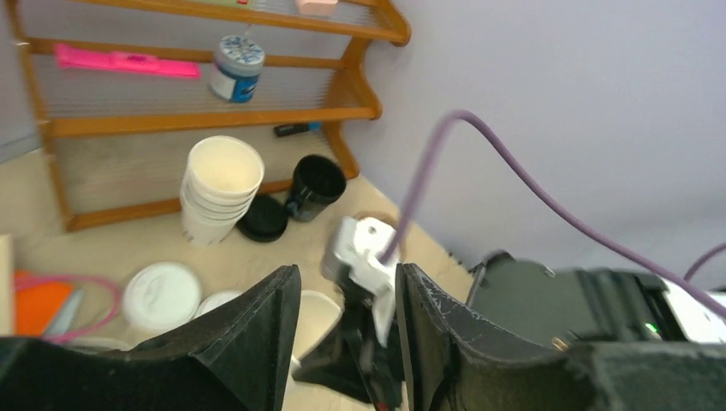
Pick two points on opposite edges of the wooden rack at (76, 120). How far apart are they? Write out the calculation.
Physical size ≈ 48.3 cm
Edges: (34, 115), (379, 115)
Apparent size = 379 − 34 = 345 px
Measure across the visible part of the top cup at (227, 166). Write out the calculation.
Physical size ≈ 8.9 cm
Edges: (187, 159), (263, 174)
Apparent size = √((263 − 187)² + (174 − 159)²) = 77 px
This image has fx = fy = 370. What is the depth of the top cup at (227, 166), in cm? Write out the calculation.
Distance from the camera = focal length × physical size ÷ apparent size = 370 × 8.9 ÷ 77 = 42.8 cm
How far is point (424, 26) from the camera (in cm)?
62.0
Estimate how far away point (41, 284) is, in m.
0.421
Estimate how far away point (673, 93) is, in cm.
50.1
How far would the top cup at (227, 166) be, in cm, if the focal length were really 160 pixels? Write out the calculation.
Distance from the camera = focal length × physical size ÷ apparent size = 160 × 8.9 ÷ 77 = 18.5 cm
